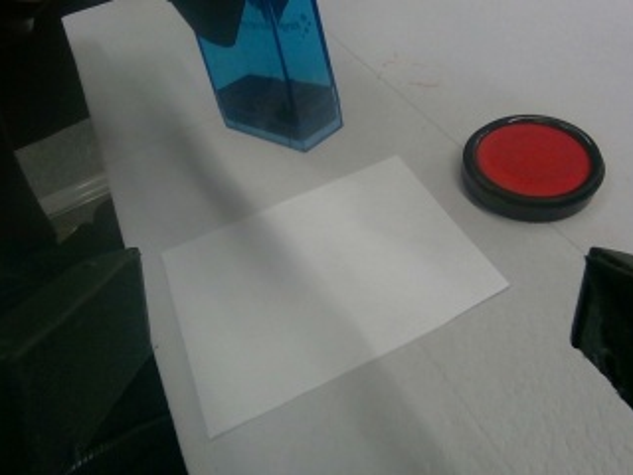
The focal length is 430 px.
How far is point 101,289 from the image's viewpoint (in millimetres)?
72

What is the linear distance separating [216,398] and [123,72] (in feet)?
0.947

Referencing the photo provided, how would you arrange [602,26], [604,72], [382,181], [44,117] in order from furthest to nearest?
[44,117] → [602,26] → [604,72] → [382,181]

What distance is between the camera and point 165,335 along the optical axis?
206mm

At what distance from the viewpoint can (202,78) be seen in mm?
332

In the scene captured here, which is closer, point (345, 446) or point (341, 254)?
point (345, 446)

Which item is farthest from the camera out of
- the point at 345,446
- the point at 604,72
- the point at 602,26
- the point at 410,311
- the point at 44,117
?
the point at 44,117

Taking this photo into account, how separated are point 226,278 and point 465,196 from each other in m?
0.134

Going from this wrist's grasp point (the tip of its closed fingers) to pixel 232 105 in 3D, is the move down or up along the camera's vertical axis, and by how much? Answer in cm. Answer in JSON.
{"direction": "up", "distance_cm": 5.7}

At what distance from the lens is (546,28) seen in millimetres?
313

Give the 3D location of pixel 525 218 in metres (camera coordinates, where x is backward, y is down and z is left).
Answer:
(-0.214, -0.009, -0.105)

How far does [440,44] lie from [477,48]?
27 mm

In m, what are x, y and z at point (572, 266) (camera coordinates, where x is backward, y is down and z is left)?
(-0.198, 0.013, -0.119)

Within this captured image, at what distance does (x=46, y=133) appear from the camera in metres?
1.201

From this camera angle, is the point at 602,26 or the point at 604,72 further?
the point at 602,26

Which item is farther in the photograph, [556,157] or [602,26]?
[602,26]

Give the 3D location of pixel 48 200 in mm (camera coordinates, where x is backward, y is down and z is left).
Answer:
(-1263, -108, 788)

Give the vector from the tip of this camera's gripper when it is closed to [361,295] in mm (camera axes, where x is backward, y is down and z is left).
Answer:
(-92, 21, -11)

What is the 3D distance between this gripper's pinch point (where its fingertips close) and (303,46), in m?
0.070

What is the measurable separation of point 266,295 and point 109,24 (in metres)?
0.343

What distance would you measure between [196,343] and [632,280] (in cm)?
17.4

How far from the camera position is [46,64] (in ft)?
3.481

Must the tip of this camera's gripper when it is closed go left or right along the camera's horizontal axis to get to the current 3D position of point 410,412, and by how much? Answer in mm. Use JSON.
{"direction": "right", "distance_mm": 28}

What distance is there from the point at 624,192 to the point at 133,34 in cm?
39.9

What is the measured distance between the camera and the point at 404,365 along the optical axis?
0.182 metres

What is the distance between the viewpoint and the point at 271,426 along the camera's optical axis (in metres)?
0.175

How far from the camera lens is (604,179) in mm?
225
